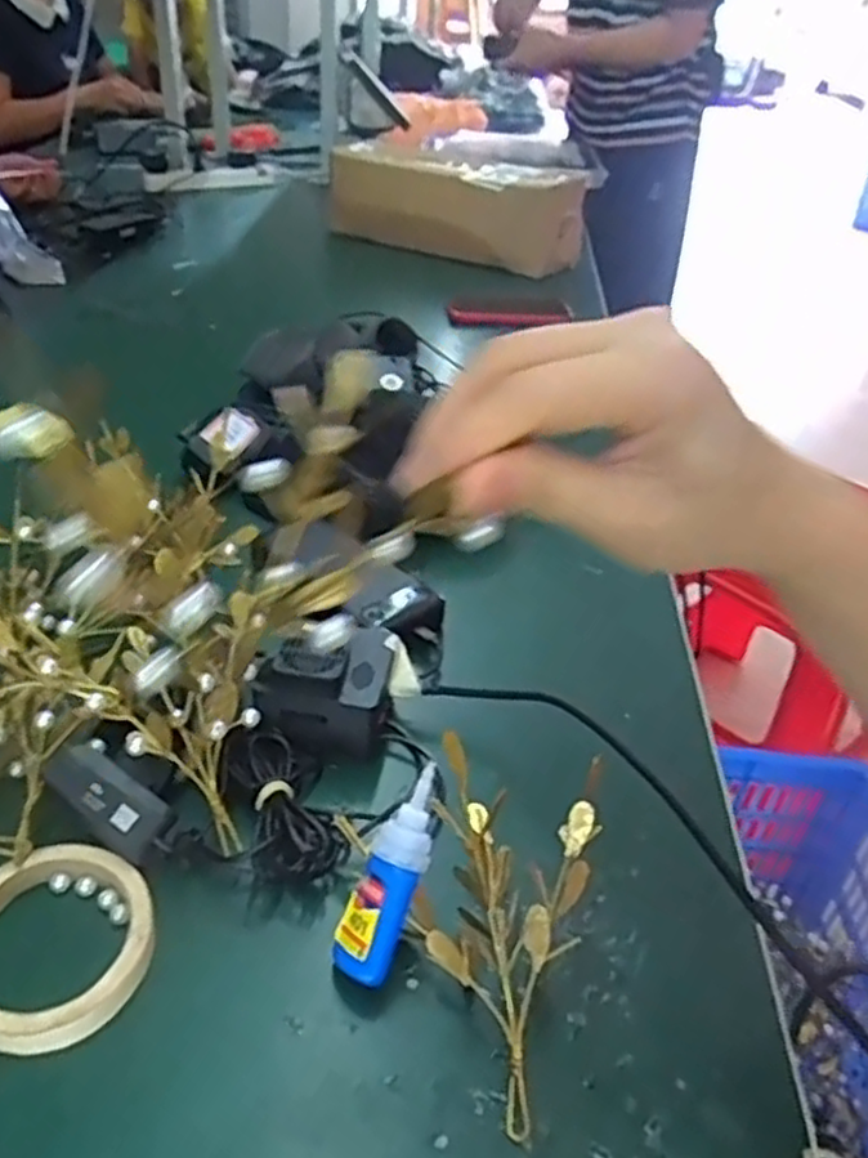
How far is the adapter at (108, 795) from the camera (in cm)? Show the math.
Edge pixels: (55, 754), (157, 841)
Physical size ≈ 7.1 cm
Apparent size = √((157 − 55)² + (841 − 754)²) = 134 px
Focal length ≈ 880 px
Depth = focal length × physical size / apparent size = 880 × 7.1 / 134 = 46.6 cm
